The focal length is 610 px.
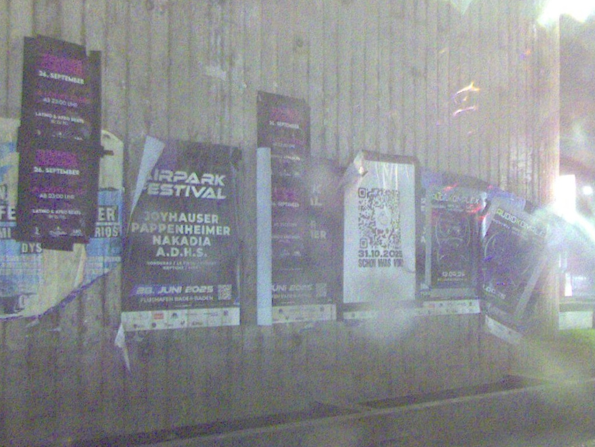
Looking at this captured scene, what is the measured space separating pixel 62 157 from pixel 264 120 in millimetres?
1035

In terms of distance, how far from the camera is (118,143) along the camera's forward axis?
2.69m

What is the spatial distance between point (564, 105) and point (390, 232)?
1.79 metres

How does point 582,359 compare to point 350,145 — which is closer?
point 350,145

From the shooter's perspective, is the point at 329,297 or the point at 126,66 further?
the point at 329,297

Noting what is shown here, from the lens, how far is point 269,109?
10.3 feet

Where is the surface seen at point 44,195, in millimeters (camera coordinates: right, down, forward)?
(-1035, -108, 2460)

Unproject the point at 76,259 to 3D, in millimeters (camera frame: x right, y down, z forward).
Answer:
(-937, 148, 2543)

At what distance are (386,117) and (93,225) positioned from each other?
1845 millimetres

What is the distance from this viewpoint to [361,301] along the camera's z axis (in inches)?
135

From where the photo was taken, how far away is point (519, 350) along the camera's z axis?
4263 mm

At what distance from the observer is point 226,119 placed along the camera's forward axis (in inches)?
118

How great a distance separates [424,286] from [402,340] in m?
0.36

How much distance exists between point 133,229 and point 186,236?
263 millimetres

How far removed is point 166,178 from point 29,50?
76 centimetres

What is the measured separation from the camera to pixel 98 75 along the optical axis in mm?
2623

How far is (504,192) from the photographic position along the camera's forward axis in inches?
157

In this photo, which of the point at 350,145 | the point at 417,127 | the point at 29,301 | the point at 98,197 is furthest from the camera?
the point at 417,127

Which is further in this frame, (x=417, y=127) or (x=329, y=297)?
(x=417, y=127)

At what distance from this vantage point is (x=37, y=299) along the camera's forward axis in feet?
7.94

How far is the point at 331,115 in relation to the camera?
339cm

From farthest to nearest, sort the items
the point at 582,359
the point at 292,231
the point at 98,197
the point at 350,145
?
1. the point at 582,359
2. the point at 350,145
3. the point at 292,231
4. the point at 98,197

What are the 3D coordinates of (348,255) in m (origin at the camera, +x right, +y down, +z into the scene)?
(0.28, 0.17, 3.41)
